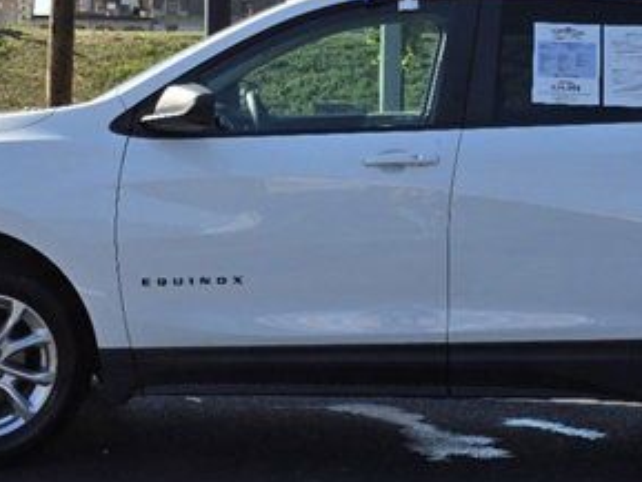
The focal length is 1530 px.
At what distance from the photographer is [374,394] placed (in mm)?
5670

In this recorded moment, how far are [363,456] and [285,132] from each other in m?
1.39

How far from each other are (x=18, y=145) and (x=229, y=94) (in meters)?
0.79

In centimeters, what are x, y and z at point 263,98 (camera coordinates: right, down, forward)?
(-21, -53, 571)

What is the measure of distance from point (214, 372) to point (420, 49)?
1.42m

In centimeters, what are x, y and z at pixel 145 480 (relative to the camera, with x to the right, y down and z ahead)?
(-65, 89, 575)

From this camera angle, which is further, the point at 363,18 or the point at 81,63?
the point at 81,63

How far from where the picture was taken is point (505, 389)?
561 cm

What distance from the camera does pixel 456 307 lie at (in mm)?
5546

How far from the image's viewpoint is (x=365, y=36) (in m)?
5.83

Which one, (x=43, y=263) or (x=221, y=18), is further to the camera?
(x=221, y=18)

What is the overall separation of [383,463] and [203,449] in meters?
0.75

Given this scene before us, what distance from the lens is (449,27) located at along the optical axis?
5749 millimetres

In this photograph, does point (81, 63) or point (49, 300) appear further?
point (81, 63)

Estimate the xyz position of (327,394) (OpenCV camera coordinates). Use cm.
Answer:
(3, 56, 563)

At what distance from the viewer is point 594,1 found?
5750mm

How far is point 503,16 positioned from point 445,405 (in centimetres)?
212

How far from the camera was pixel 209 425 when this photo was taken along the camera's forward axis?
21.9 feet

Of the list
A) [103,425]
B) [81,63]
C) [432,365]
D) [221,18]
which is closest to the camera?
[432,365]

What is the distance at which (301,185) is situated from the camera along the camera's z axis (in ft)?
18.2

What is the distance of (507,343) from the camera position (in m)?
5.55

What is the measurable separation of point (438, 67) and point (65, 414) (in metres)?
1.89

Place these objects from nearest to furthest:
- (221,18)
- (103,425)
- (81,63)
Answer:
(103,425), (221,18), (81,63)
